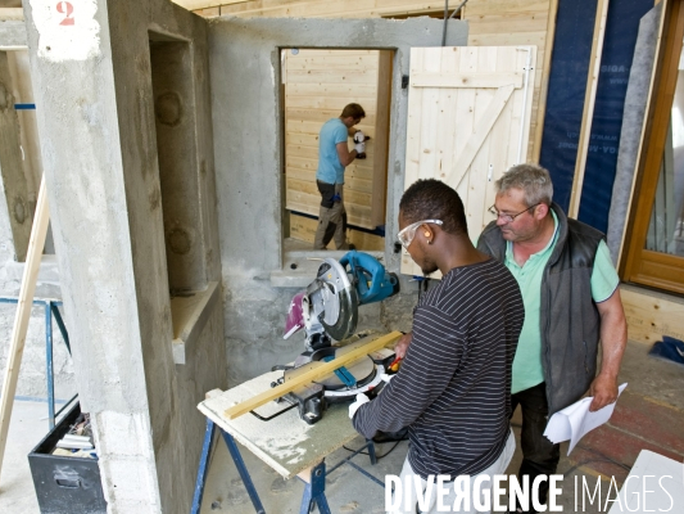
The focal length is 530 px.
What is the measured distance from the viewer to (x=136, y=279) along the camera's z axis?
2131 mm

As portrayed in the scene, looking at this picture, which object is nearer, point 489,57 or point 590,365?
point 590,365

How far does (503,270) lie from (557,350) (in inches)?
35.3

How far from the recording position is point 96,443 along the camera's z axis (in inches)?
93.6

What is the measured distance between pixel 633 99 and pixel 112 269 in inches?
172

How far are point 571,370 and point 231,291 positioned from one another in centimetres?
243

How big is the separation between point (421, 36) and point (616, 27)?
2.10 metres

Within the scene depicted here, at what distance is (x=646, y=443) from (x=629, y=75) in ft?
9.79

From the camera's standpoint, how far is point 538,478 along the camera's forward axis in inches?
106

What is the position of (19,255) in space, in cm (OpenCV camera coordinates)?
(-224, -1, 363)

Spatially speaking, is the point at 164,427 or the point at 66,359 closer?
the point at 164,427

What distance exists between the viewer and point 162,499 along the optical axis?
2498 millimetres

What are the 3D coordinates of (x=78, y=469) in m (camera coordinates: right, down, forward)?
(-1.35, 1.09, 2.69)

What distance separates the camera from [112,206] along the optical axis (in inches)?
79.4

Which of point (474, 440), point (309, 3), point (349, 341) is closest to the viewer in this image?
point (474, 440)

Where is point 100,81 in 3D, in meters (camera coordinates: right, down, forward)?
(-0.87, -0.63, 1.89)

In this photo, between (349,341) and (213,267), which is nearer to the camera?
(349,341)

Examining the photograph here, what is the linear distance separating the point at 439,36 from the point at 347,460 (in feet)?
9.24

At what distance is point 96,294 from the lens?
6.99ft

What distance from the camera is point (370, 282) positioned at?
2.30 meters

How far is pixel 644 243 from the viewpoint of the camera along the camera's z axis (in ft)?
16.2

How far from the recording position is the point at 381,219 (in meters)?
6.34

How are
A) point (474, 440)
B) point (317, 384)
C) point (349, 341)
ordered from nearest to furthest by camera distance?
point (474, 440) < point (317, 384) < point (349, 341)
